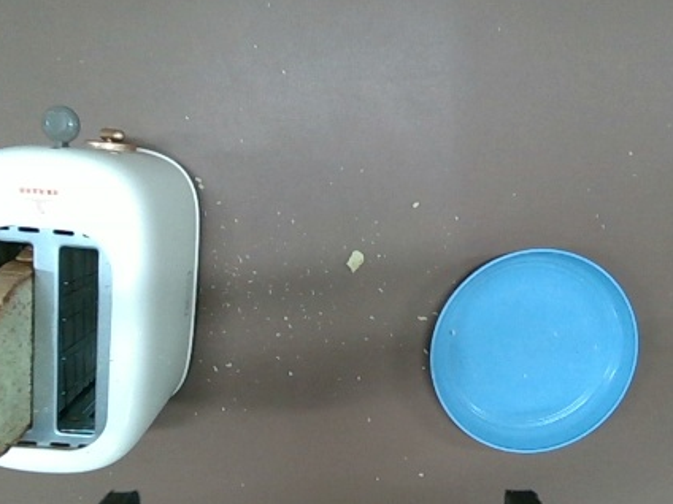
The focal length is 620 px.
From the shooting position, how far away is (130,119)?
1.793 ft

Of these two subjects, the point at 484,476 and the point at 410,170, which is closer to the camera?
the point at 410,170

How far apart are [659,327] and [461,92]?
11.76 inches

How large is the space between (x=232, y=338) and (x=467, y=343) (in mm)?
220

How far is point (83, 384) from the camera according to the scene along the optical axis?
1.569 ft

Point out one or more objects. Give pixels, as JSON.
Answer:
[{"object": "toaster", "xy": [91, 297]}]

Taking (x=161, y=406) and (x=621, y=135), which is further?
(x=621, y=135)

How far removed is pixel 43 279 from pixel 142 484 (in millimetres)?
283

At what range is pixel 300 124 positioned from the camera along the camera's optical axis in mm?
550

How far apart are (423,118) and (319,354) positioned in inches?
9.35

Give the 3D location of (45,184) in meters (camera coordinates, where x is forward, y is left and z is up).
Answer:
(0.392, 0.181, 0.042)

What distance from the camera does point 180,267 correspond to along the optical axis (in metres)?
0.49

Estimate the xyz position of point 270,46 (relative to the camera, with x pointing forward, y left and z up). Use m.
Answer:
(0.540, 0.057, 0.178)

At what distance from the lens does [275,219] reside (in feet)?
1.84

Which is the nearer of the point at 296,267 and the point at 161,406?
the point at 161,406

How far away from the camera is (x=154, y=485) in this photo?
1.957 ft

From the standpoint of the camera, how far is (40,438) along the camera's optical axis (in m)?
0.42

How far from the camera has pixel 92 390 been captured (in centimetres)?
48.8
